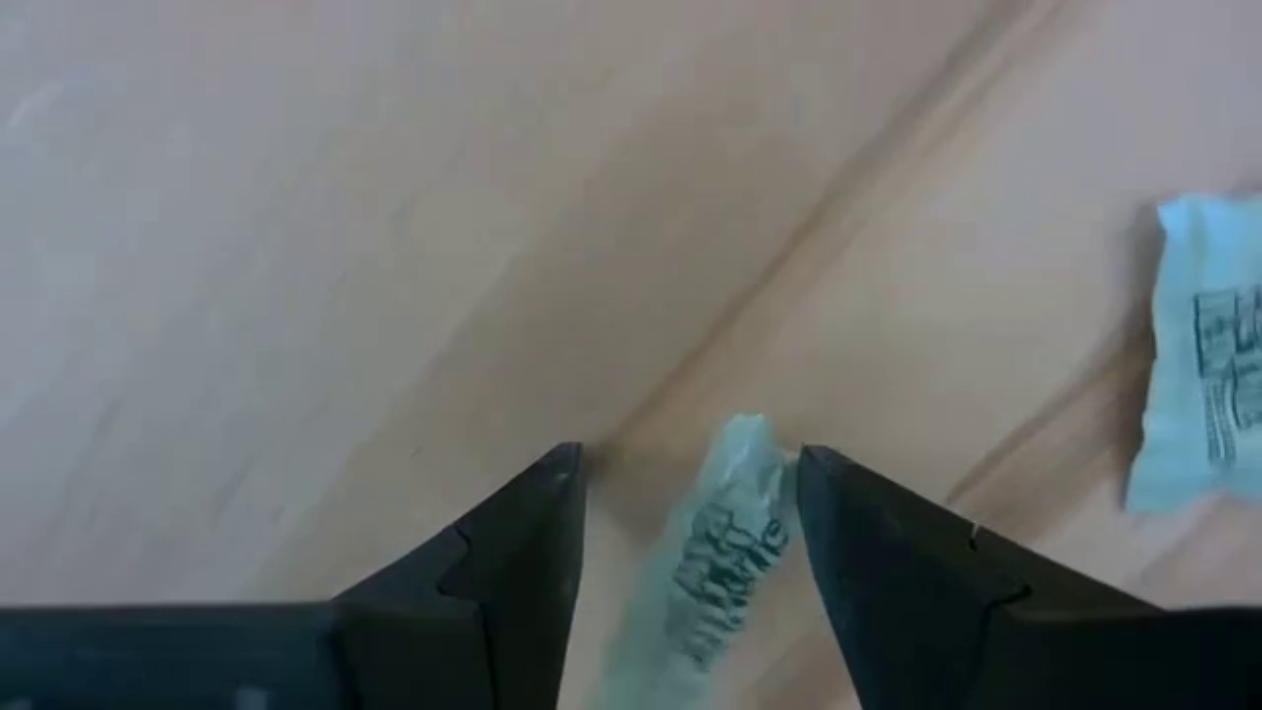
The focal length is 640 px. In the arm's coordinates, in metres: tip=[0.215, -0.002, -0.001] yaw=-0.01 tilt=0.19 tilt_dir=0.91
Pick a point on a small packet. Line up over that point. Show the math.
Small packet: pixel (716, 551)
Where the gripper would land: (694, 470)
Error right in the picture ≈ 0.004 m
Error up in the picture ≈ -0.015 m
Picture right, in the arm's axes = (cos(yaw), sin(yaw)) = (cos(-0.01), sin(-0.01)) = (1.000, -0.010)
Picture up, in the arm's axes = (-sin(yaw), cos(yaw)) = (0.010, 1.000)
Move = error right × picture right + error up × picture up = 0.004 × (1.000, -0.010) + (-0.015) × (0.010, 1.000) = (0.004, -0.015) m
New position = tip + move = (0.215, -0.002) + (0.004, -0.015) = (0.219, -0.017) m
Length of the move = √(0.004² + (-0.015)²) = 0.016 m
Lined up already (within 0.02 m)? 0.016 < 0.02, so yes
